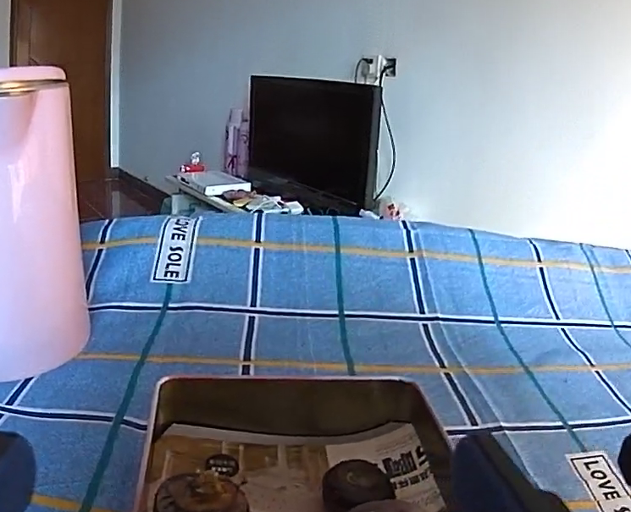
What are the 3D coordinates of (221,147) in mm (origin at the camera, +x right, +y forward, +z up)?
(-524, 2875, 622)

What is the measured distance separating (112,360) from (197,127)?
2.905 metres

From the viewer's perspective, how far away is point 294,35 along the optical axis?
87.49 inches

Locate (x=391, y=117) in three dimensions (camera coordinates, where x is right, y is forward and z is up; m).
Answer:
(0.290, 1.864, 0.513)

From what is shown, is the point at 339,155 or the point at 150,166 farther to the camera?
the point at 150,166

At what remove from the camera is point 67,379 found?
0.326 metres

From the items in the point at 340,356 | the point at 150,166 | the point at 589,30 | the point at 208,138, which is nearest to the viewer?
the point at 340,356

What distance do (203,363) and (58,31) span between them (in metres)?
4.330

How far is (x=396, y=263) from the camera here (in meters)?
0.513

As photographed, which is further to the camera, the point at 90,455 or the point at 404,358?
the point at 404,358

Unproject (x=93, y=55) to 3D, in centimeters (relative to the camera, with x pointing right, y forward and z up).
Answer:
(-184.5, 392.8, 176.8)

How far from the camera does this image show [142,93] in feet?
12.234

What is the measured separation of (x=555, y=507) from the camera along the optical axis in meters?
0.080

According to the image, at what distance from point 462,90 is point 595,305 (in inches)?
49.35

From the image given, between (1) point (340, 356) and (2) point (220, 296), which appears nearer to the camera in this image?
(1) point (340, 356)

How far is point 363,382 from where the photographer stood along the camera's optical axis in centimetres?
29.1

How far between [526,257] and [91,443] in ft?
1.554

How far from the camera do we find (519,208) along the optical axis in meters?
1.513

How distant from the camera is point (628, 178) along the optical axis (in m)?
1.221

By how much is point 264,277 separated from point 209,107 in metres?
2.647

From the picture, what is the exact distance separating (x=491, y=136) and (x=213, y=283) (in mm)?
1333

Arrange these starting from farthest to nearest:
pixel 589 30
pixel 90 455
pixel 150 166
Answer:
pixel 150 166
pixel 589 30
pixel 90 455

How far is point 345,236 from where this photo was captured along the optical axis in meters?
0.524
